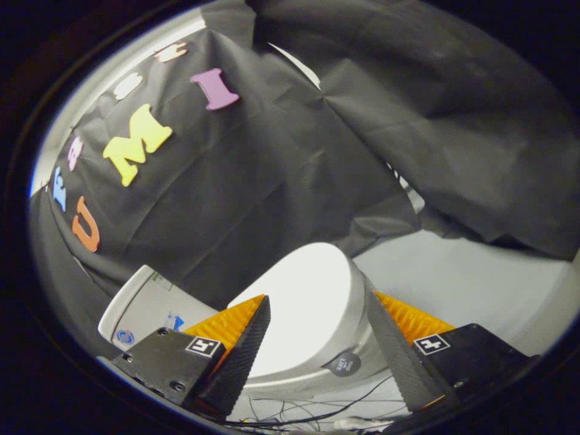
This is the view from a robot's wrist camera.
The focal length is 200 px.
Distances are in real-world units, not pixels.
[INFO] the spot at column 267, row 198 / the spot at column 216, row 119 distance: 22.7 in.
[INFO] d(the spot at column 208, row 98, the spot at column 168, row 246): 35.9 in.
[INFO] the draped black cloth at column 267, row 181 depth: 40.5 in.
